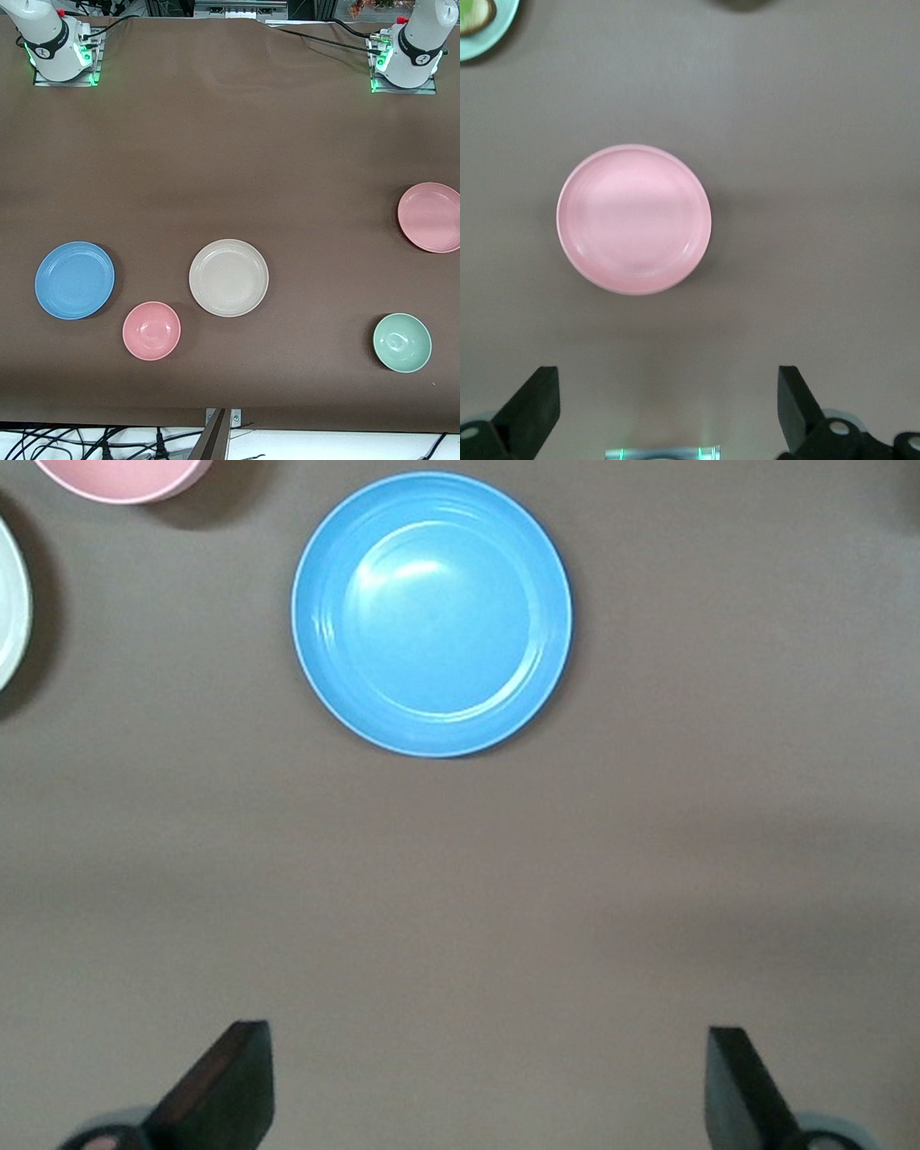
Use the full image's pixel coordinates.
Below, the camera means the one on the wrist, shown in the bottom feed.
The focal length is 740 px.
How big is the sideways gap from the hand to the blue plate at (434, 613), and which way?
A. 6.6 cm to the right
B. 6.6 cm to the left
B
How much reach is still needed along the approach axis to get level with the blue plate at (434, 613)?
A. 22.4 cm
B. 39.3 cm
B
